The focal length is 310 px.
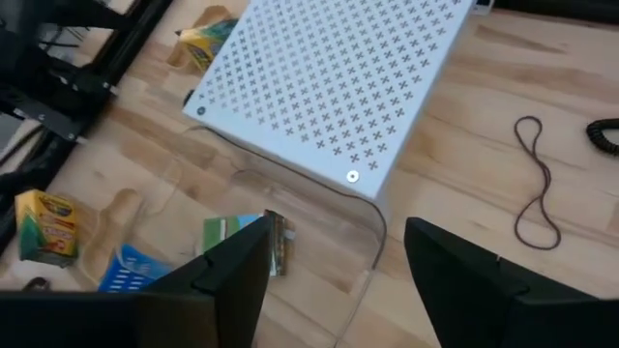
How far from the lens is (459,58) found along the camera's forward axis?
0.396m

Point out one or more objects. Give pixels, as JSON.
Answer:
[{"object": "tan rubber band", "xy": [547, 178]}]

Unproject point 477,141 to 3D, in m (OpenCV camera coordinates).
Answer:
(0.193, -0.039, 0.358)

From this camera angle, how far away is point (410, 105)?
24.8 cm

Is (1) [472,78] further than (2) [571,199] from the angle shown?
Yes

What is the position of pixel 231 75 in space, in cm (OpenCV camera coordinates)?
(-7.9, -10.1, 31.7)

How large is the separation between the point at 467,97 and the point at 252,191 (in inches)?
11.71

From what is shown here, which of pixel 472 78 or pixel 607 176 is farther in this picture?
pixel 472 78

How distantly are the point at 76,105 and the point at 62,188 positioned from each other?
0.483 ft

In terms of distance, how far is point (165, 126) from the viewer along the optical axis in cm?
51.6

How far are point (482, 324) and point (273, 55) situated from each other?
0.967 feet

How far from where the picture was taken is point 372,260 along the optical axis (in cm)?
35.4

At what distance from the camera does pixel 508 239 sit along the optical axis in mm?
319

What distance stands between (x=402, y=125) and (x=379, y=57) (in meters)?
0.069

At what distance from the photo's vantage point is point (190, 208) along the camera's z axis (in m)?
0.451

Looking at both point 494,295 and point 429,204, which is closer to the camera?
point 494,295

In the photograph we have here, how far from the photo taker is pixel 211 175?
457 millimetres

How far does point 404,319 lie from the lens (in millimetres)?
326
